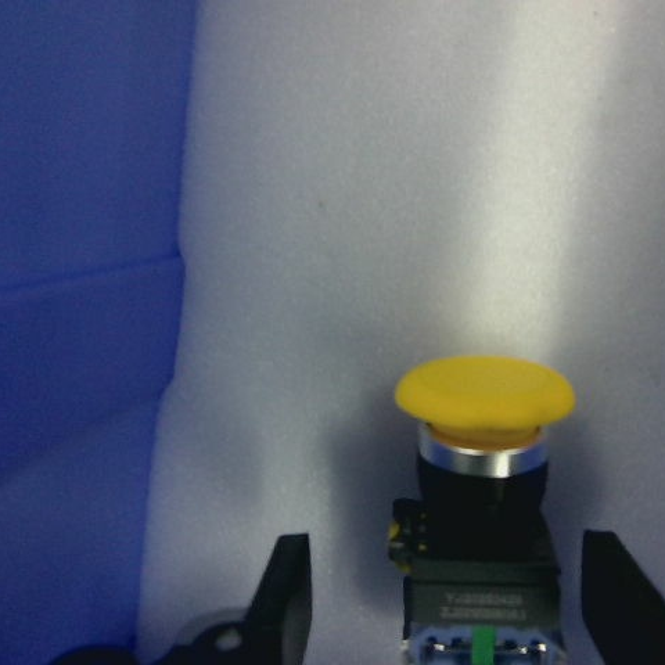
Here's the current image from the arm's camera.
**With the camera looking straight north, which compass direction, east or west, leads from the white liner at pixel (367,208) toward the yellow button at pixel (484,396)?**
east

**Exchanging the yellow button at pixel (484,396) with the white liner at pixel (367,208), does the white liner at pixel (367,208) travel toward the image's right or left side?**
right

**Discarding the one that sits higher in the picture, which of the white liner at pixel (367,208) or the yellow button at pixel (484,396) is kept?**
the yellow button

